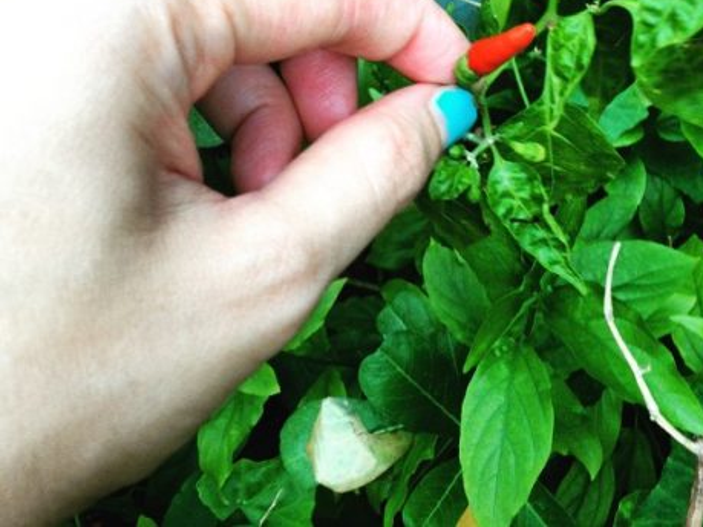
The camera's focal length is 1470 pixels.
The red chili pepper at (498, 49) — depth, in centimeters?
30.6

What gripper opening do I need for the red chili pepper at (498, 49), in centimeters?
0.6

